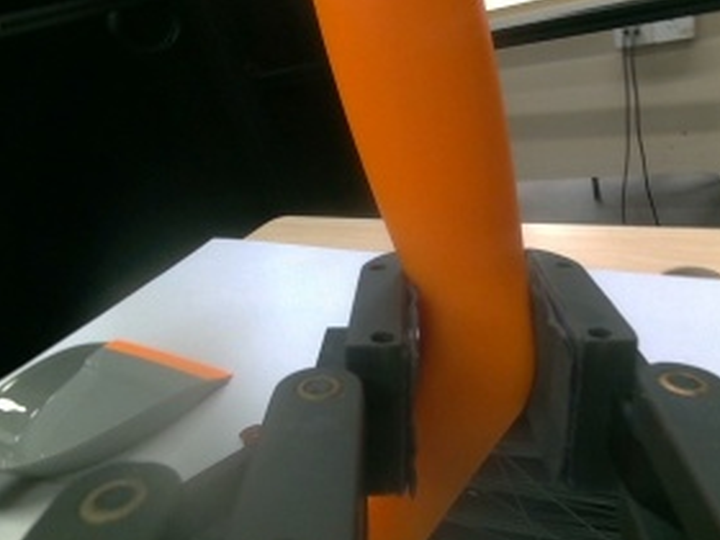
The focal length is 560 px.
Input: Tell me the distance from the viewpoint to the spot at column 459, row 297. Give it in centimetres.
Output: 8 cm.
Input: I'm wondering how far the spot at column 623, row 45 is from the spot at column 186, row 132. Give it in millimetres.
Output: 1084 mm.
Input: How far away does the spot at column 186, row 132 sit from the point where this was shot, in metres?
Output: 1.45 m.
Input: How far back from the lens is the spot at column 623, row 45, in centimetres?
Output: 125 cm.
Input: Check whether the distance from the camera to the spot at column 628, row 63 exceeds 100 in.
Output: No.
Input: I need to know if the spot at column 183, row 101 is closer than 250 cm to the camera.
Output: Yes.
